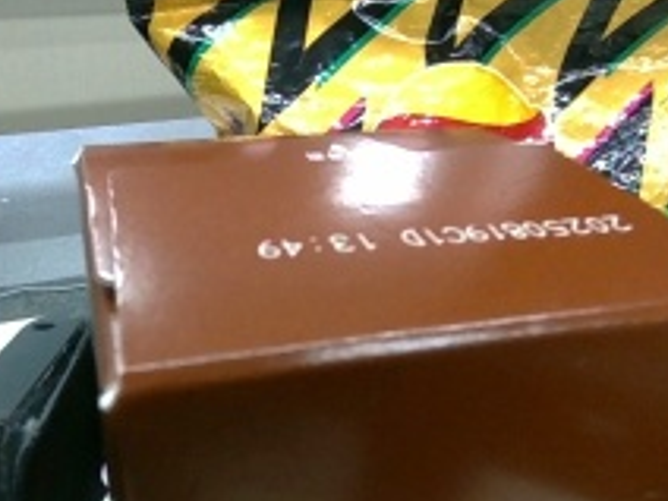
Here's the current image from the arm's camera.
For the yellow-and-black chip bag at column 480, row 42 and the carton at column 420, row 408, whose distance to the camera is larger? The more distant is the yellow-and-black chip bag.
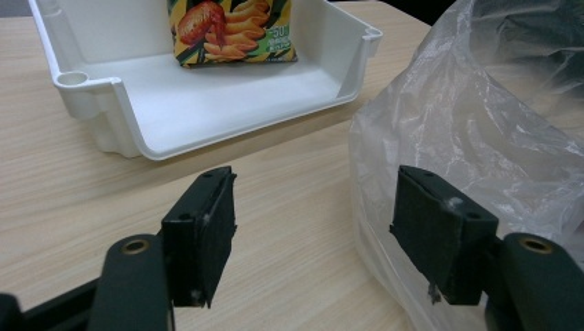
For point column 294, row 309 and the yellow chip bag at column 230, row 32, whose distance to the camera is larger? The more distant is the yellow chip bag at column 230, row 32.
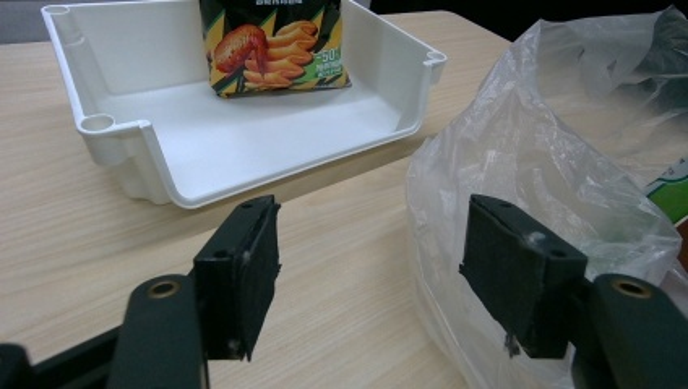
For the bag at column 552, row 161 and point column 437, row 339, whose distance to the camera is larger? The more distant is point column 437, row 339.
